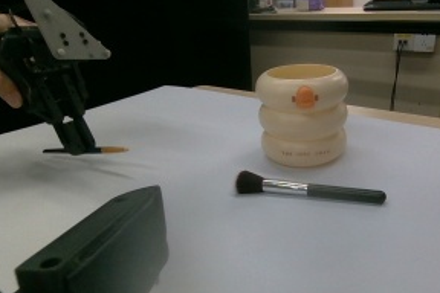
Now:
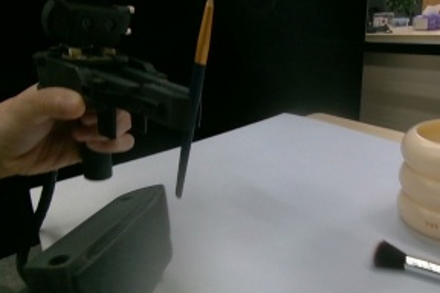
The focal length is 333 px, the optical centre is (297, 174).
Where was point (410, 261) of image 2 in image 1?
[266, 183]
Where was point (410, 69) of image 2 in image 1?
[296, 47]
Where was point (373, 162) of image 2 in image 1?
[247, 118]
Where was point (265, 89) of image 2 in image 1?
[148, 69]
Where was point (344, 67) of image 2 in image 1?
[231, 46]
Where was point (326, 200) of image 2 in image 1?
[199, 151]
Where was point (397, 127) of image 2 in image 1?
hidden
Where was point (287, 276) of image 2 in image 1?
hidden
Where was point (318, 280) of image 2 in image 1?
[185, 210]
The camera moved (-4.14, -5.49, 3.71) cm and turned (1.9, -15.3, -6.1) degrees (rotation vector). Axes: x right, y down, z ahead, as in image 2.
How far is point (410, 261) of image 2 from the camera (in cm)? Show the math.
Match in image 1: (266, 183)
Lens distortion: small
With the camera's turn undone = (266, 183) rotated by (-1.9, 15.3, 6.1) degrees = (354, 196)
Disparity in y = 196 - 261 = -65 px
Pixels from centre = 196 - 174 = 22 px
Depth = (focal length * move down - pixels from centre * move ahead) / disparity = (333 * (-5.49) - 22 * 3.71) / (-65) = (-1828.17 - 81.62) / (-65) = -1909.79 / (-65) = 29.4 cm
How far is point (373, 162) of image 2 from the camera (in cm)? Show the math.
Match in image 1: (247, 118)
Lens distortion: small
With the camera's turn undone = (247, 118) rotated by (-1.9, 15.3, 6.1) degrees = (342, 129)
Disparity in y = 129 - 162 = -33 px
Pixels from centre = 129 - 174 = -45 px
Depth = (focal length * move down - pixels from centre * move ahead) / disparity = (333 * (-5.49) - (-45) * 3.71) / (-33) = (-1828.17 - (-166.95)) / (-33) = -1661.22 / (-33) = 50.3 cm
